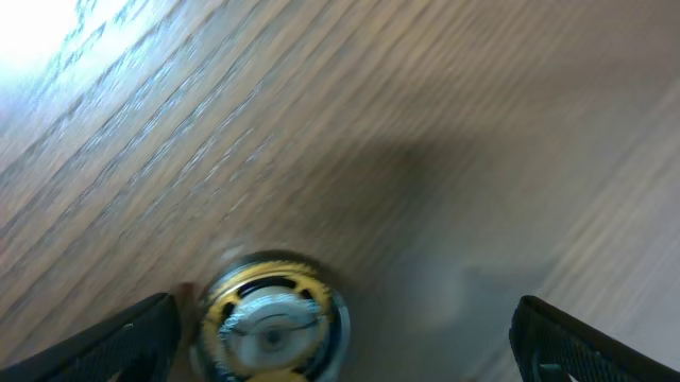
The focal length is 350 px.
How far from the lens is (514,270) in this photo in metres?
0.152

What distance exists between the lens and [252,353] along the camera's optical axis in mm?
109

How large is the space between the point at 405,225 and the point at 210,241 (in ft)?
0.221

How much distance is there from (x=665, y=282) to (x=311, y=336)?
20.9 centimetres

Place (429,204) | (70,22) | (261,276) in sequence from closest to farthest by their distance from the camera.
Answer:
(70,22) < (261,276) < (429,204)

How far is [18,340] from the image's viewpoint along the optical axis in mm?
96

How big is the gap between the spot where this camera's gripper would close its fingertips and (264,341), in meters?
0.030

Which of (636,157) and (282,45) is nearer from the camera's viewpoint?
(282,45)

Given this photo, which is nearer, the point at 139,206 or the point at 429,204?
the point at 139,206

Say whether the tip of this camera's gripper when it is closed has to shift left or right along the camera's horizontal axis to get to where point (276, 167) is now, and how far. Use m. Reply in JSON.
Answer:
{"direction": "left", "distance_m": 0.019}

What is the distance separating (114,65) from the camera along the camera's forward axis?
0.087m

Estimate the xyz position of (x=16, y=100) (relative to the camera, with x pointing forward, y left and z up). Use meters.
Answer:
(0.083, 0.079, 0.022)

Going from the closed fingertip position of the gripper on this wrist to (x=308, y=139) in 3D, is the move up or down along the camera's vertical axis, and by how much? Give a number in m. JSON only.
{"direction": "up", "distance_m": 0.050}

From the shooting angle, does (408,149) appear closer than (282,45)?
No

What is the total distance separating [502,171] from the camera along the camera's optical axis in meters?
0.136

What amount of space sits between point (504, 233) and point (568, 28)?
0.084 m

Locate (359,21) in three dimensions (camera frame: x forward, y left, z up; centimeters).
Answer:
(10.5, -0.5, 5.2)

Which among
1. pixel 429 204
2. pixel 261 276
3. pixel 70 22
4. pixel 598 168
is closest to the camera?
pixel 70 22

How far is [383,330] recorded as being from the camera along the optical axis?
0.136 m

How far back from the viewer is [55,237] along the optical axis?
0.303ft

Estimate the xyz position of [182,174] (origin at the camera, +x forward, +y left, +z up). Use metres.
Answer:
(0.099, 0.046, 0.005)

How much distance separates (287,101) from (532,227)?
118 mm

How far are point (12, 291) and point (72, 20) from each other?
7.3cm

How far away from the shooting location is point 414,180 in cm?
12.5

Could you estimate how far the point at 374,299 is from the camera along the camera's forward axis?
0.431 feet

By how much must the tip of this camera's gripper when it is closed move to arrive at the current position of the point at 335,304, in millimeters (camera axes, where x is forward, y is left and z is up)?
(25, 2, -6)
